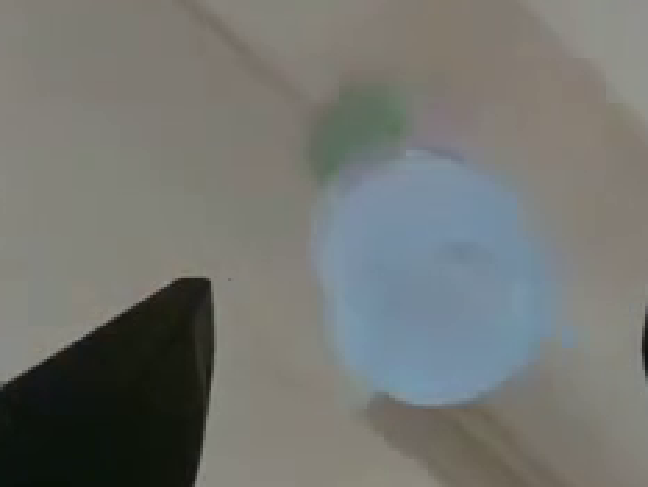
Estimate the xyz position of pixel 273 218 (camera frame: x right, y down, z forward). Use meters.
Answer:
(-0.010, -0.005, 0.184)

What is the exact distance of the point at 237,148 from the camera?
17.7 cm

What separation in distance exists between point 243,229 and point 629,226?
8.3 centimetres

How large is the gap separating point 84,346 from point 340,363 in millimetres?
119

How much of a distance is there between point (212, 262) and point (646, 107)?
94 mm

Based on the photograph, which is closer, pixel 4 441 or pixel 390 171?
pixel 4 441

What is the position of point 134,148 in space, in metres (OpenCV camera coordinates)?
(-0.036, -0.018, 0.175)

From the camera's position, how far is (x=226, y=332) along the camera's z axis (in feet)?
0.639

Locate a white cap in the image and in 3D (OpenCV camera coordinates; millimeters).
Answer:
(424, 271), at (13, 4, 122)

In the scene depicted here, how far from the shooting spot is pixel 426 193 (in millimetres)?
119

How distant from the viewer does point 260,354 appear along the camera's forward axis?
0.198 metres

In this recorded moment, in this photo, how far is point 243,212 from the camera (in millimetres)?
183

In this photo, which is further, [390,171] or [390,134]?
[390,134]

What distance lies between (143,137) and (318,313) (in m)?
0.053

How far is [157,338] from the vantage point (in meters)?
0.088

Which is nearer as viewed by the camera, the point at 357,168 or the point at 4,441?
the point at 4,441

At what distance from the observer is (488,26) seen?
17.1cm

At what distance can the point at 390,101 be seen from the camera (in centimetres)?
17.6
